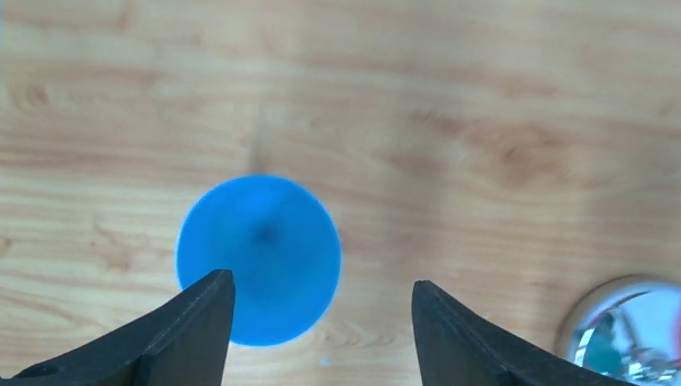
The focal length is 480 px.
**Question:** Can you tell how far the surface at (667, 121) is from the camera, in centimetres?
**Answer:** It's about 42.4 centimetres away.

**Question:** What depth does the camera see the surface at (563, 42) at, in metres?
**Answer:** Roughly 0.412 metres.

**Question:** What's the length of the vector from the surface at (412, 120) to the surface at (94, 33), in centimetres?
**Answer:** They're about 26.2 centimetres apart.

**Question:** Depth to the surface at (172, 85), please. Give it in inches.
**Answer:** Roughly 15.1 inches from the viewpoint.

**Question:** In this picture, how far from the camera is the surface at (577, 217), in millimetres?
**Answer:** That's 420 millimetres.

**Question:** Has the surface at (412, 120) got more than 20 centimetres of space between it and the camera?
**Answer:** Yes.

